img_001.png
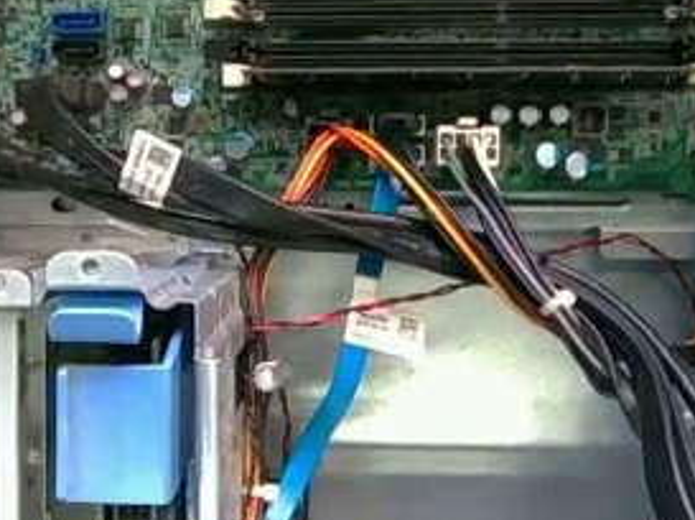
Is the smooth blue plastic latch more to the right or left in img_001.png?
left
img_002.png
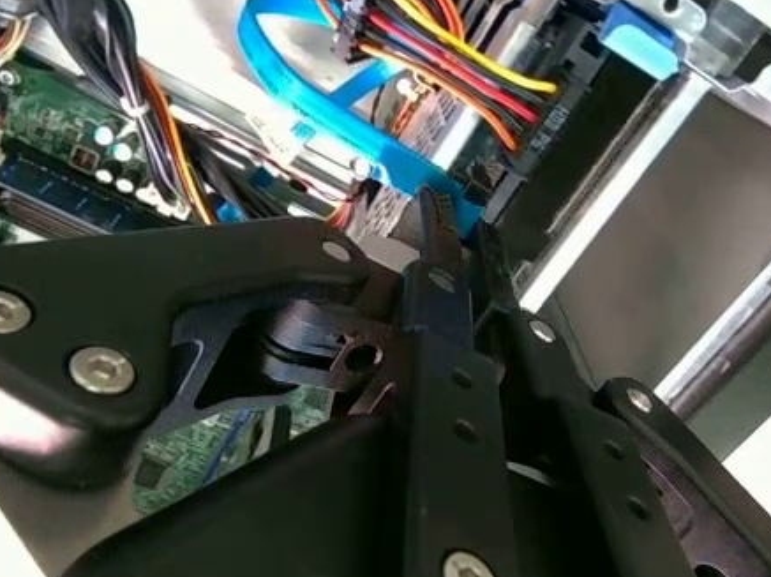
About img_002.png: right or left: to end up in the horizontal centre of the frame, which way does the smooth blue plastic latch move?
left
